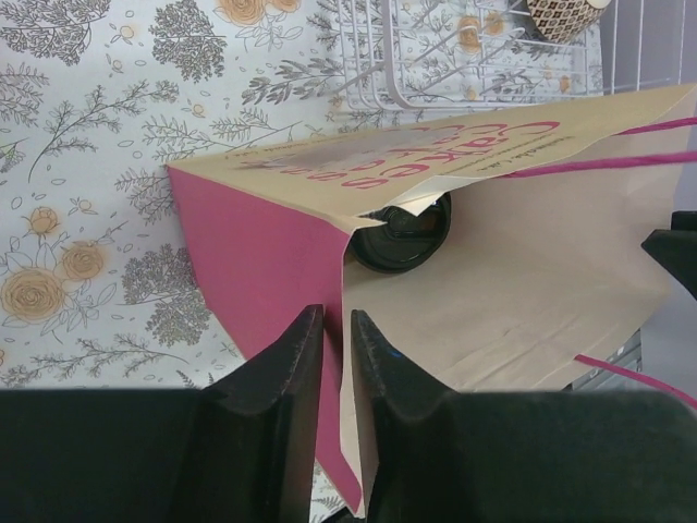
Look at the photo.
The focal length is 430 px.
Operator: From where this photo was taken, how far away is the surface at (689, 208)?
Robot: 599 mm
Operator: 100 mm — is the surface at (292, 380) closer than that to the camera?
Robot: yes
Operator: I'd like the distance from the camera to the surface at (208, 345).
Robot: 383 mm
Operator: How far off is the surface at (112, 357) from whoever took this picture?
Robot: 347 mm
